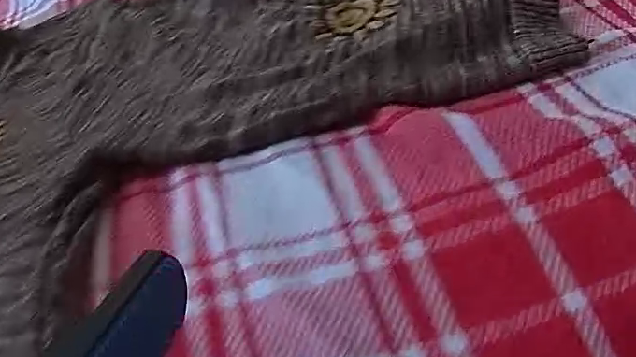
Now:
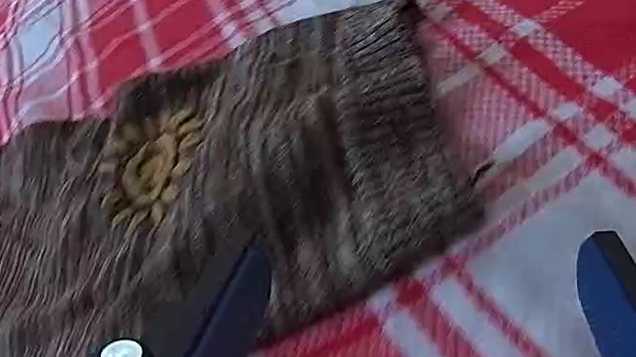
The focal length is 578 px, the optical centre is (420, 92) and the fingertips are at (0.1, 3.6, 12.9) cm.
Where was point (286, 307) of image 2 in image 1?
[470, 78]
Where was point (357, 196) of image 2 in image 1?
[517, 38]
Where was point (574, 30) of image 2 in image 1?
out of view
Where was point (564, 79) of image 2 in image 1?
[632, 18]
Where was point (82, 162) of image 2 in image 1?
[277, 6]
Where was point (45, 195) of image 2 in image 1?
[235, 20]
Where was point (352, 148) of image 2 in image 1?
[514, 17]
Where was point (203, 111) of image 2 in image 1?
out of view
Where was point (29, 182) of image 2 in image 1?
[218, 11]
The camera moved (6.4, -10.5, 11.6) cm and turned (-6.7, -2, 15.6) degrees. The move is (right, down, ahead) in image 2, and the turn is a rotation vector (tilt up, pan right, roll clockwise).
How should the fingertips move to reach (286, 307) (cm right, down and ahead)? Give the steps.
In image 1: (470, 78)
Lens distortion: large, but it has little effect on this depth
Corrected for the turn = (470, 78) rotated by (6.7, 2, -15.6) degrees = (476, -5)
Parallax in y = -5 − 307 = -312 px
Pixels from centre = -5 − 92 = -97 px
Depth = (focal length × move down − pixels from centre × move ahead) ÷ parallax = (578 × (-10.5) − (-97) × 11.6) ÷ (-312) = (-6069 − (-1125.2)) ÷ (-312) = -4943.8 ÷ (-312) = 15.8 cm
Right of the camera ≈ -3.9 cm
Down from the camera ≈ 6.3 cm
Offset = (right, down, depth) − fingertips = (-3.9, 6.3, 15.8) − (0.1, 3.6, 12.9) = (-4.0, 2.7, 2.9) cm
Is that point where the fingertips would close? no
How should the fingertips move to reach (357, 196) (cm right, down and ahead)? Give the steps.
In image 1: (517, 38)
Lens distortion: small
Corrected for the turn = (517, 38) rotated by (6.7, 2, -15.6) degrees = (512, -59)
Parallax in y = -59 − 196 = -255 px
Pixels from centre = -59 − 92 = -151 px
Depth = (focal length × move down − pixels from centre × move ahead) ÷ parallax = (578 × (-10.5) − (-151) × 11.6) ÷ (-255) = (-6069 − (-1751.6)) ÷ (-255) = -4317.4 ÷ (-255) = 16.9 cm
Right of the camera = (x − centre x) × depth ÷ focal length = (357 − 420) × 16.9 ÷ 578 = -1.8 cm
Down from the camera = (y − centre y) × depth ÷ focal length = (196 − 92) × 16.9 ÷ 578 = 3.0 cm
Offset = (right, down, depth) − fingertips = (-1.8, 3.0, 16.9) − (0.1, 3.6, 12.9) = (-1.9, -0.6, 4.0) cm
Is that point where the fingertips would close? no
